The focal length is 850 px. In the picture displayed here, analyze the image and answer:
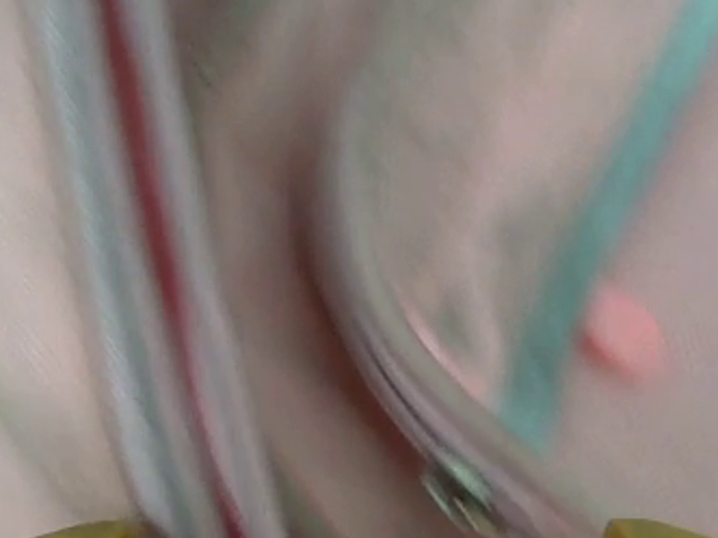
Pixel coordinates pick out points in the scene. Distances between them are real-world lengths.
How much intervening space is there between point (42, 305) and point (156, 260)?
0.057 ft

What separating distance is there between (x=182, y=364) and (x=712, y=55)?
15.6 cm

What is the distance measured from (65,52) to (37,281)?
1.12 inches

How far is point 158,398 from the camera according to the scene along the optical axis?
0.10 m

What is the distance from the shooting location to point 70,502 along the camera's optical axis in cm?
10.4

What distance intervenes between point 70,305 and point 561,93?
0.11 meters

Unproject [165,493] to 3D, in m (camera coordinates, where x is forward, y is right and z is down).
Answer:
(0.096, -0.022, 0.025)

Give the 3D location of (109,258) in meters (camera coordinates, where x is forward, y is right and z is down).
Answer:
(0.100, -0.029, -0.001)

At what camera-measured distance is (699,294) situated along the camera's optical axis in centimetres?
17.8

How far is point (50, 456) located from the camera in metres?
0.10

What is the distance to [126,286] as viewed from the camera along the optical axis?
0.10 meters

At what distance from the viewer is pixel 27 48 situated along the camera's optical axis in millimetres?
108

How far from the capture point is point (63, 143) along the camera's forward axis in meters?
0.10

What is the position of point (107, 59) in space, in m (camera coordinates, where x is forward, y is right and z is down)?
(0.104, -0.031, -0.026)

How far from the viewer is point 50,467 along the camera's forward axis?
0.345 ft

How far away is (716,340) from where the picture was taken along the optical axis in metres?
0.18
